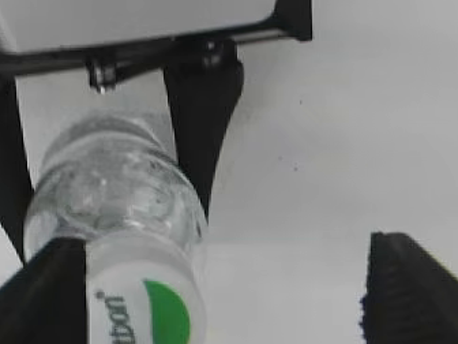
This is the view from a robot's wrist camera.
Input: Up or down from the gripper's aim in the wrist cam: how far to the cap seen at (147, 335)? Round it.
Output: 2 cm down
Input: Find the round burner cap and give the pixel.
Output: no round burner cap in view
